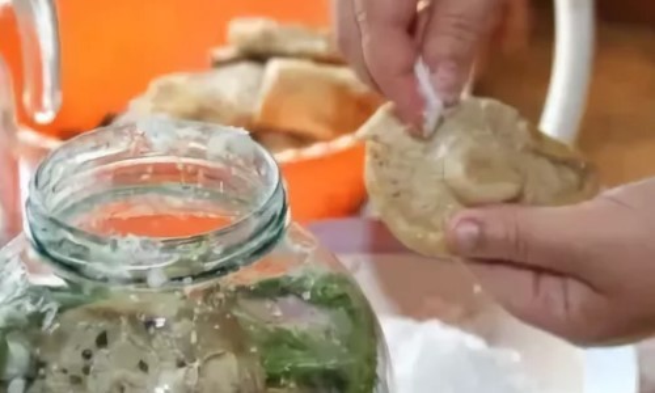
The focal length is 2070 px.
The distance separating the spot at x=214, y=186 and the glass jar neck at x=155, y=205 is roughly 2.4 cm.
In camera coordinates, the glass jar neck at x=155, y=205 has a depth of 74.1 cm.
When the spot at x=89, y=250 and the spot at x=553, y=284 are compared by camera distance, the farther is the spot at x=553, y=284.
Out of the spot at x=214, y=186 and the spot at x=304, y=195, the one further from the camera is the spot at x=304, y=195.
